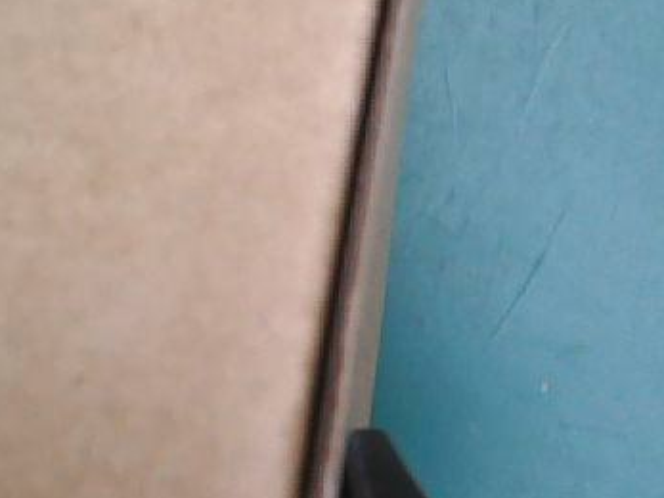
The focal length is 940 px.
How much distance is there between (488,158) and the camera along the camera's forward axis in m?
0.260

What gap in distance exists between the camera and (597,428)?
0.841 ft

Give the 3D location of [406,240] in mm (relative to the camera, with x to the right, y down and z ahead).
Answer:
(20, -2, 260)

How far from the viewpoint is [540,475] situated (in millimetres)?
257

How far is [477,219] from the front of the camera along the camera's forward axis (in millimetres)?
259

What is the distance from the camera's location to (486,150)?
26.0cm

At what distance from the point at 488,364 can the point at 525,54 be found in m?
0.085

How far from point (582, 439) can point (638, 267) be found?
0.048m

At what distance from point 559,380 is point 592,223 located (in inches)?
1.70

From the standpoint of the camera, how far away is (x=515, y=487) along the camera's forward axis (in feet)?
0.844

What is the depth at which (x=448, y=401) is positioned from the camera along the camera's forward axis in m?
0.259

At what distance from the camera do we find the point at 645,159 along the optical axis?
0.257 metres

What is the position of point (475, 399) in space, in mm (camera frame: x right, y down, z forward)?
(39, 41, 258)

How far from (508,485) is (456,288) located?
0.055 metres

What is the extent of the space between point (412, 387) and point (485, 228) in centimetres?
4.8

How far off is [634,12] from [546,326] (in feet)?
0.286

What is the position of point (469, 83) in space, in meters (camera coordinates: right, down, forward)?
(0.038, -0.045, 0.260)

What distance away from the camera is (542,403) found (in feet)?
0.844
